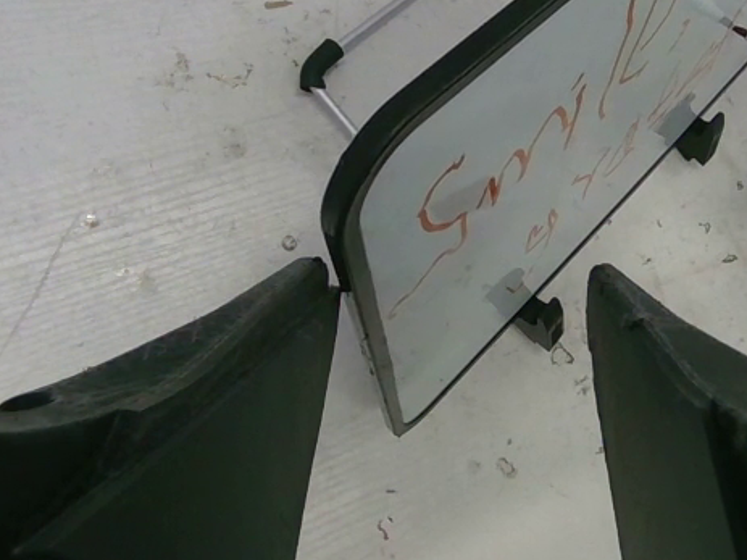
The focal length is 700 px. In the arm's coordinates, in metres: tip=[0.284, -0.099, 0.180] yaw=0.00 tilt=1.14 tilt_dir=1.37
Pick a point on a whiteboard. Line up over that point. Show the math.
Whiteboard: pixel (491, 167)
Where the gripper would land: (425, 282)
Gap right in the picture ≈ 0.009 m
Gap up in the picture ≈ 0.025 m
Picture right, in the arm's axes = (cos(yaw), sin(yaw)) = (cos(0.00), sin(0.00)) = (1.000, 0.000)
Picture up, in the arm's axes = (-sin(yaw), cos(yaw)) = (0.000, 1.000)
Move = gap right * picture right + gap up * picture up = 0.009 * (1.000, 0.000) + 0.025 * (0.000, 1.000) = (0.009, 0.025) m
New position = tip + move = (0.284, -0.099) + (0.009, 0.025) = (0.293, -0.074) m
Length of the move = sqrt(0.009^2 + 0.025^2) = 0.027 m
Lined up before the move (within 0.02 m)? 0.027 >= 0.02, so no
